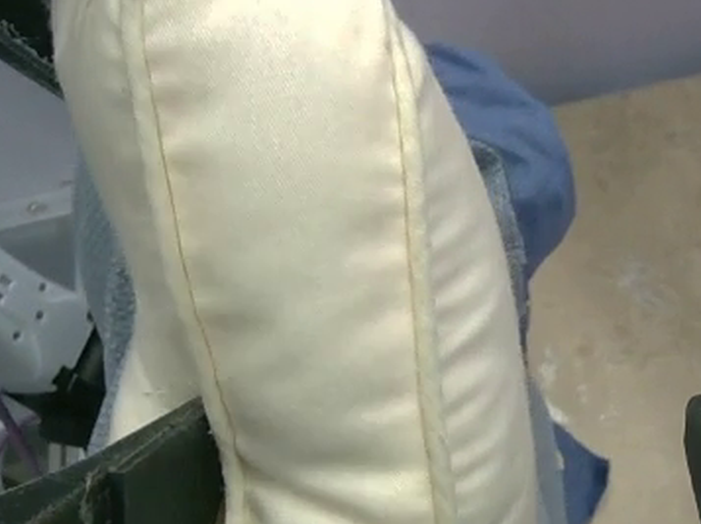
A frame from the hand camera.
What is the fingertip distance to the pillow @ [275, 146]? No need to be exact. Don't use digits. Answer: Sixty-two millimetres.
